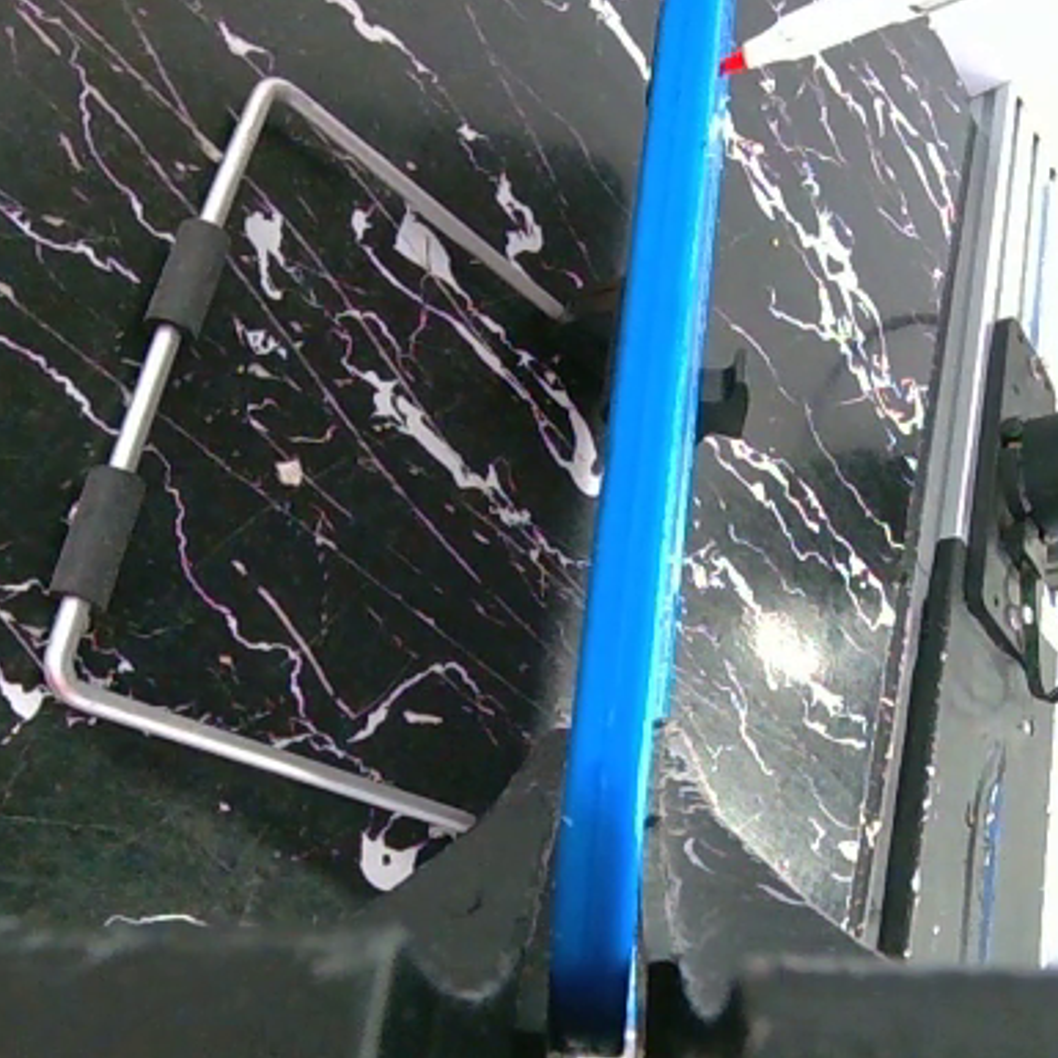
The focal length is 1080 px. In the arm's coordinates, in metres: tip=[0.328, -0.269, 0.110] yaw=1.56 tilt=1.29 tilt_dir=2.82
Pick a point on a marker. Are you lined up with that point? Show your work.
Marker: pixel (864, 4)
Going straight down, the gripper lands at: (231, 806)
Gap right in the image ≈ 0.042 m
Gap up in the image ≈ 0.147 m
Image right, in the arm's axes = (cos(yaw), sin(yaw)) = (cos(1.56), sin(1.56)) = (0.011, 1.000)
Image up, in the arm's axes = (-sin(yaw), cos(yaw)) = (-1.000, 0.011)
Move = gap right × image right + gap up × image up = 0.042 × (0.011, 1.000) + 0.147 × (-1.000, 0.011) = (-0.147, 0.044) m
Target = tip + move = (0.328, -0.269) + (-0.147, 0.044) = (0.181, -0.225) m
Length of the move = √((-0.147)² + 0.044²) = 0.153 m
Lined up (within 0.02 m)? 0.153 ≥ 0.02, so no
